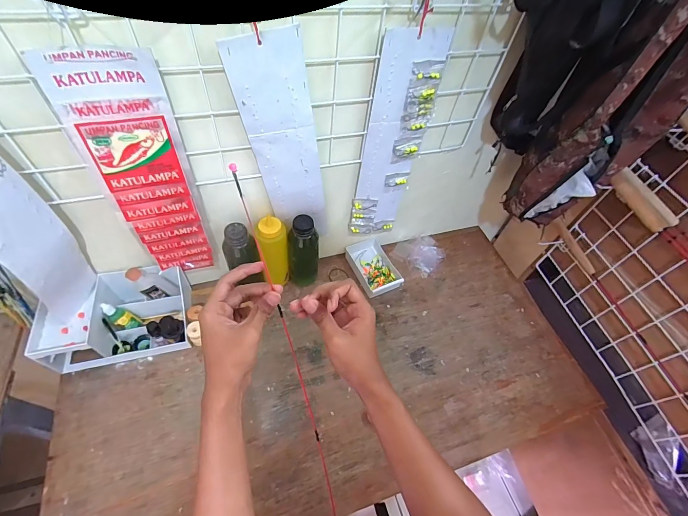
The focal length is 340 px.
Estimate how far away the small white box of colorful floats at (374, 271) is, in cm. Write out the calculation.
Edge pixels: (359, 242), (387, 292)
Real size ≈ 13.8 cm
Apparent size = √((387 − 359)² + (292 − 242)²) = 57 px
Distance = focal length × real size ÷ apparent size = 340 × 13.8 ÷ 57 = 82.3 cm
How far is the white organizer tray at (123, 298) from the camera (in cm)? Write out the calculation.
Edge pixels: (29, 334), (192, 303)
Real size ≈ 31.9 cm
Apparent size = √((192 − 29)² + (334 − 303)²) = 166 px
Distance = focal length × real size ÷ apparent size = 340 × 31.9 ÷ 166 = 65.3 cm
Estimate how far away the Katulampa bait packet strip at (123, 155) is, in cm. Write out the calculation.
Edge pixels: (79, 47), (211, 266)
Real size ≈ 38.7 cm
Apparent size = √((211 − 79)² + (266 − 47)²) = 256 px
Distance = focal length × real size ÷ apparent size = 340 × 38.7 ÷ 256 = 51.4 cm
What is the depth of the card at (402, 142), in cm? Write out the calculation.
Edge pixels: (417, 27), (364, 235)
Real size ≈ 38.2 cm
Apparent size = √((417 − 364)² + (235 − 27)²) = 215 px
Distance = focal length × real size ÷ apparent size = 340 × 38.2 ÷ 215 = 60.4 cm
